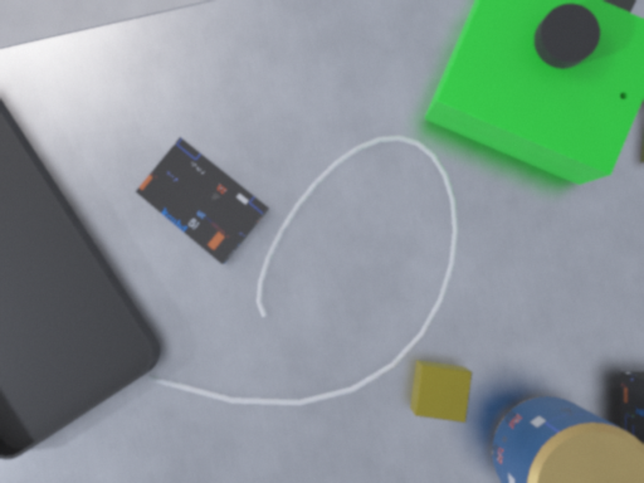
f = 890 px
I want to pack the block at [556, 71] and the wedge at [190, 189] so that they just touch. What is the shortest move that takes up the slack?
around 12.1cm
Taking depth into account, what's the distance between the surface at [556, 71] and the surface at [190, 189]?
around 24.6cm
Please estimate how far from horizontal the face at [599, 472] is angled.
around 0 degrees
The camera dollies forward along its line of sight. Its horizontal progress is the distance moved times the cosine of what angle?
around 88 degrees
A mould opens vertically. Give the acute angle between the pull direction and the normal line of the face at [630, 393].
around 90 degrees
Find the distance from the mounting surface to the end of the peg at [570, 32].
around 1.8cm
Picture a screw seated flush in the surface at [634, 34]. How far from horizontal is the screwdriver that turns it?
around 90 degrees
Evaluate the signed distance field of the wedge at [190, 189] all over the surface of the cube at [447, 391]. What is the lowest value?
around 14.1cm
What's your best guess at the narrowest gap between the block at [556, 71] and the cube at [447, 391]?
around 14.3cm
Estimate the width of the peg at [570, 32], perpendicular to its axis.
around 3.5cm
